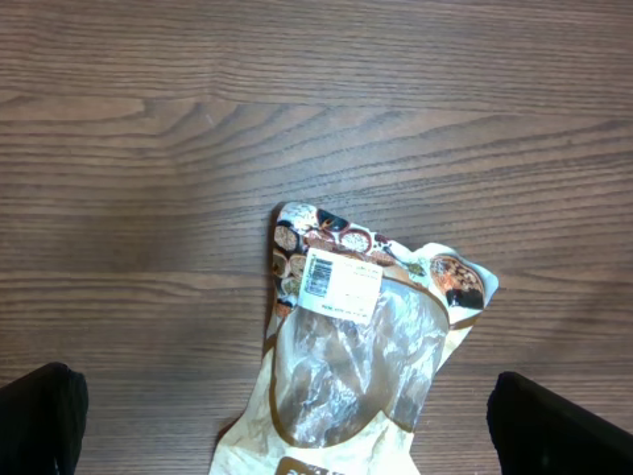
Does the end effector need a leftward or rightward shift to align with the snack bag at column 380, row 304? Reply in plain English.

I'm going with right.

Before grasping the white barcode label at column 342, row 279, should you move the gripper right?

yes

How much more must the gripper move forward for its fingers to be level with the snack bag at column 380, row 304, in inches? No need to be exact. Reply in plain English.

It's 6 inches.

Quick check: fingertips to the white barcode label at column 342, row 279, along the approach axis, how far, in inches? No need to be exact. Reply in plain English.

6 inches from the fingertips.

